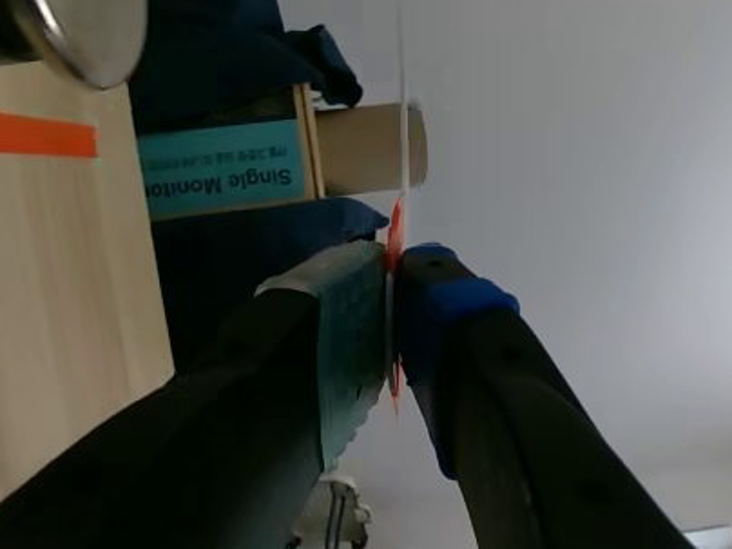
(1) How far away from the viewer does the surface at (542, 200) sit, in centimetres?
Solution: Roughly 128.4 cm from the viewpoint.
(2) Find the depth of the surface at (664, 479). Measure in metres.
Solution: Depth: 2.377 m.
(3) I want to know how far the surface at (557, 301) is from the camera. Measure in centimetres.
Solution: It's 155.4 cm away.
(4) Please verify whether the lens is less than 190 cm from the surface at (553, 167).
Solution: Yes
